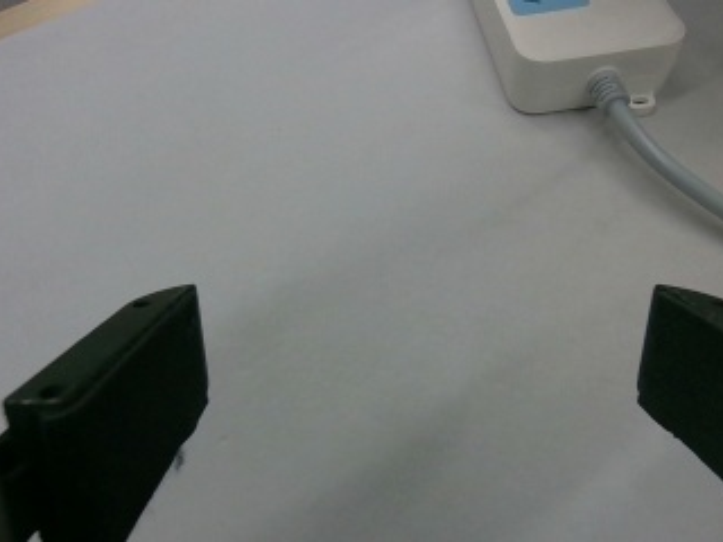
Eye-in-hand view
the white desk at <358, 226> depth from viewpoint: 20cm
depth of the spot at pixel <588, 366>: 15cm
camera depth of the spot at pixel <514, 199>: 20cm
